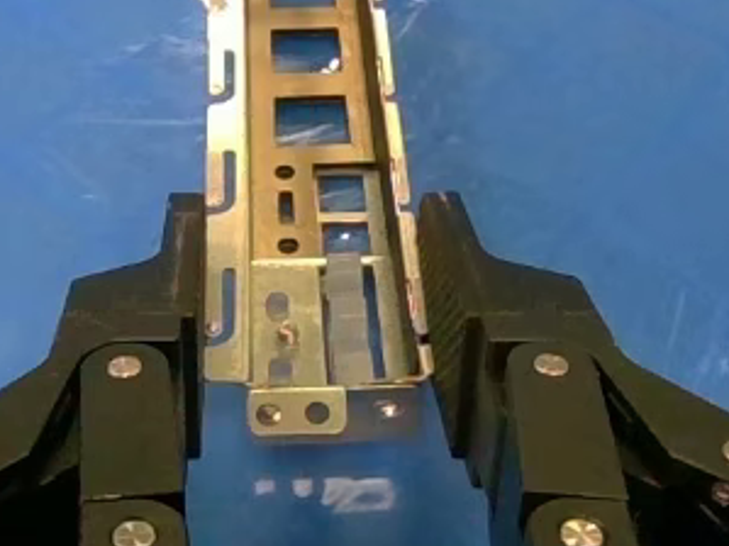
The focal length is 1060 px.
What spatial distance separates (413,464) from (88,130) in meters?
0.097

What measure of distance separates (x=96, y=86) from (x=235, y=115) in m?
0.047

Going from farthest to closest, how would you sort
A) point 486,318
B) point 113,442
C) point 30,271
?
point 30,271, point 486,318, point 113,442

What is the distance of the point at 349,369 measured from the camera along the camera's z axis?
165 mm

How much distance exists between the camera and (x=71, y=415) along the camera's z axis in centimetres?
11.9

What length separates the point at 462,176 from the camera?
0.215m

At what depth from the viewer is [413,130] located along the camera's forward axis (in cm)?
22.1

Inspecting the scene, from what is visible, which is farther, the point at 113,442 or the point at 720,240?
the point at 720,240

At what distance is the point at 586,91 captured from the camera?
231 mm

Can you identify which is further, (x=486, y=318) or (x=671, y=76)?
(x=671, y=76)

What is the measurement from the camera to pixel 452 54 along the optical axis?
0.773 feet

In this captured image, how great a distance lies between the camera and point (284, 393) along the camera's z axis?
0.513 ft

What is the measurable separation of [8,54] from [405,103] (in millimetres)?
88

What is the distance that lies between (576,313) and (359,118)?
74 millimetres

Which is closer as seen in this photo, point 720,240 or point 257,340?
point 257,340

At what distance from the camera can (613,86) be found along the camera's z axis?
9.16 inches

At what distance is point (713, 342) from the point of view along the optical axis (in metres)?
0.196

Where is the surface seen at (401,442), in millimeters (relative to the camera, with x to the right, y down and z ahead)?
(6, 28, 179)

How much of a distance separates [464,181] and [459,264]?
6.4 centimetres

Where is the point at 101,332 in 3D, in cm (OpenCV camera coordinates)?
(-3.3, 0.7, 12.9)

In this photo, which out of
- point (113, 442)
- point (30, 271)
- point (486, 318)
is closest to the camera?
point (113, 442)

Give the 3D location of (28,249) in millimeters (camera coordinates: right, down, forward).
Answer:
(-64, -4, 197)
